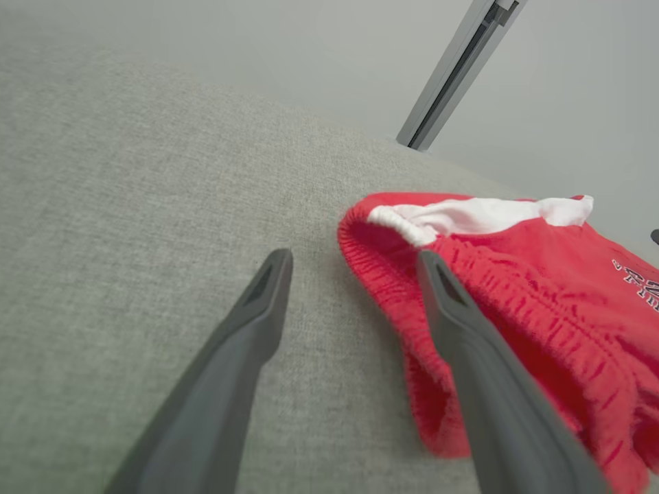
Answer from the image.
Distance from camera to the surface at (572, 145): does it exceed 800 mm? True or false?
false

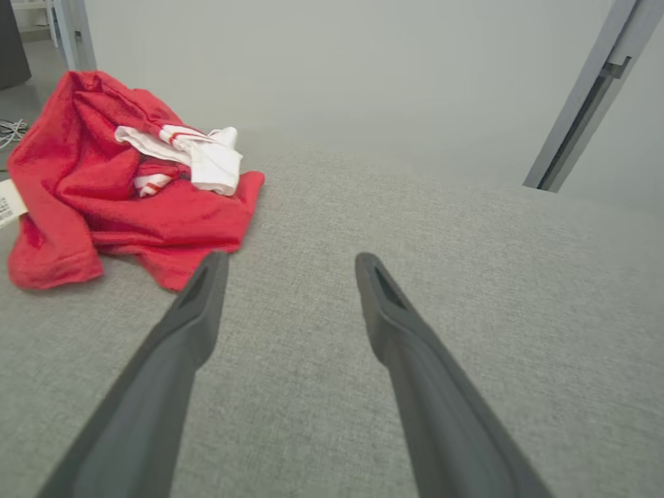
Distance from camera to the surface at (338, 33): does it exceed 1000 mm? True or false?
false

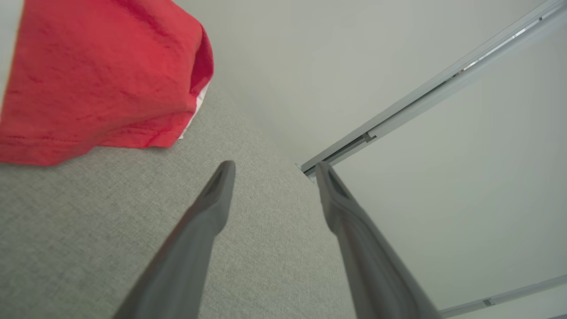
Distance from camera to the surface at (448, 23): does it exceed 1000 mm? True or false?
false

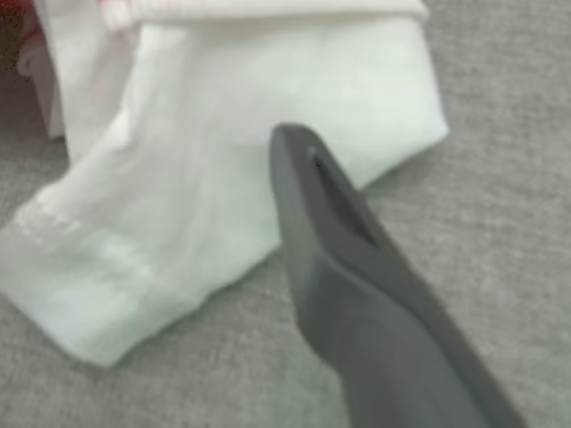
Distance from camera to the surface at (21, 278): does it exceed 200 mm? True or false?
false

